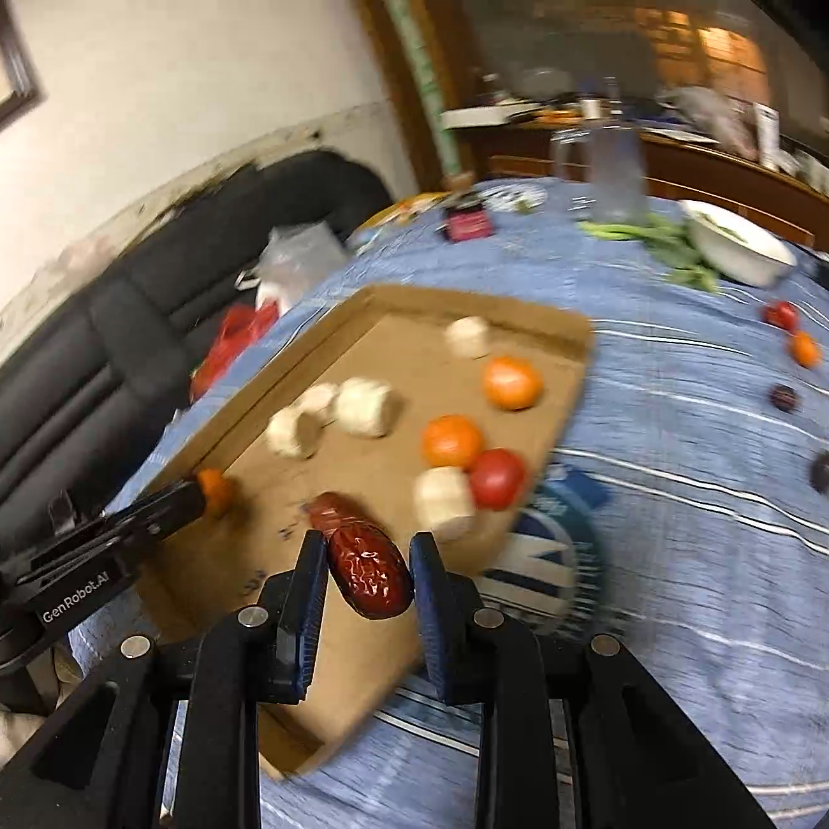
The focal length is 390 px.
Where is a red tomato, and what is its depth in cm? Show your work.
Position in the image: (496, 473)
Endpoints: (497, 448), (497, 510)
Size in pixels = 510 - 448 = 62 px
Actual size ≈ 3.1 cm
Distance from the camera = focal length * actual size / size in pixels = 390 * 3.1 / 62 = 19.5 cm
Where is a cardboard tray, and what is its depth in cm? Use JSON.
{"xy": [386, 332], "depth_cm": 33.7}
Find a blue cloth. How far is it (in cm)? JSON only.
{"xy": [687, 416], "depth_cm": 18.8}
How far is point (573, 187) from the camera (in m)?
0.487
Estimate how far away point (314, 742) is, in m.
0.140
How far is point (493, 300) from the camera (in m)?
0.265
